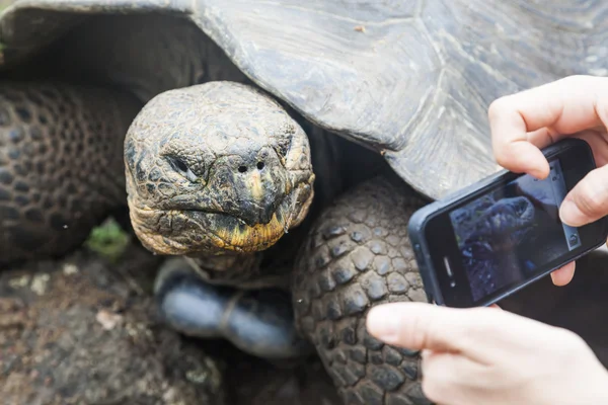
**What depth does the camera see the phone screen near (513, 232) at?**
53 centimetres

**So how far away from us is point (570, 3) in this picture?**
74 centimetres

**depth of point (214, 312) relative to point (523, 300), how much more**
11 centimetres

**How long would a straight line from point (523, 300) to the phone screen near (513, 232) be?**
16 centimetres

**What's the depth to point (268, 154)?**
55 centimetres

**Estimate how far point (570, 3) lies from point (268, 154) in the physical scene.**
34 centimetres

